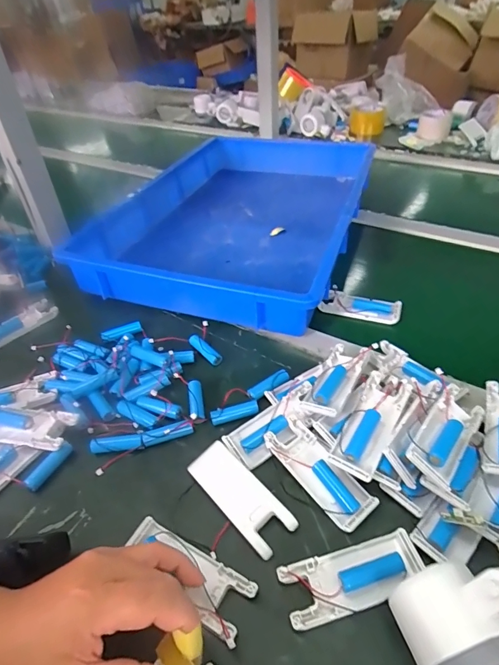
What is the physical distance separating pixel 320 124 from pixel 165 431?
3.149ft

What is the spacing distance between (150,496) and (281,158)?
77.2 centimetres

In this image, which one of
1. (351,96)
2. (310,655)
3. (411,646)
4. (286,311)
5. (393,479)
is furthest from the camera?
(351,96)

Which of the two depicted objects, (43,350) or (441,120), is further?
(441,120)

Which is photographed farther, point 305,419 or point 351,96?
point 351,96

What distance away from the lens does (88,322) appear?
565mm

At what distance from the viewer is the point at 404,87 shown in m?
1.060

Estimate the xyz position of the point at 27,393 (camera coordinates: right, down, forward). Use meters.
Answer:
(-0.249, 0.068, 0.450)

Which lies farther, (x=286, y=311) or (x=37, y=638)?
(x=286, y=311)

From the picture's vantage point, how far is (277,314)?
468 mm

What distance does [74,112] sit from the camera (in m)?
1.420

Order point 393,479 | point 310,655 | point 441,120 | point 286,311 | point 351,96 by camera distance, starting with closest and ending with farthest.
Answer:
point 310,655
point 393,479
point 286,311
point 441,120
point 351,96

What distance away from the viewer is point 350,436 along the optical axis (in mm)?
356

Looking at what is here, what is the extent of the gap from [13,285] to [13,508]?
0.325 metres

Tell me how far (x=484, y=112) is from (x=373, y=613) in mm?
1115

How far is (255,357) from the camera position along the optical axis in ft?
1.589

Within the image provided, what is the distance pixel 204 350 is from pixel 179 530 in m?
0.201

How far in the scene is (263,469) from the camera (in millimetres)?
377

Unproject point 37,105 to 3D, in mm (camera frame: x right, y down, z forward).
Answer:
(-775, -827, 1449)

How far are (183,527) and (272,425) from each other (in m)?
0.117

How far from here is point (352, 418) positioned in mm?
367

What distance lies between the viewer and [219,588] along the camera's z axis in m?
0.305

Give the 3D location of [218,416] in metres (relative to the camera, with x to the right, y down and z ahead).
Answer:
(-0.032, 0.087, 0.412)
